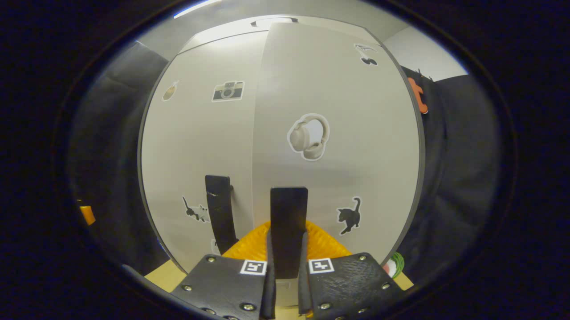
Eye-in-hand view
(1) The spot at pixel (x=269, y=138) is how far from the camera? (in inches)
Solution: Approx. 6 inches.
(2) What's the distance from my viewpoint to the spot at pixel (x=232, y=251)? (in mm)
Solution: Approx. 75 millimetres.
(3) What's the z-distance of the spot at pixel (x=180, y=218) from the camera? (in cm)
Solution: Approx. 16 centimetres.
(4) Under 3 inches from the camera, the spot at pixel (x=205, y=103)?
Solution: No.
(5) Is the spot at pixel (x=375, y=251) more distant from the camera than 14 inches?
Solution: No.
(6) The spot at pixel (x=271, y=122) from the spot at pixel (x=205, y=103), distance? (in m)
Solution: Approx. 0.10 metres.
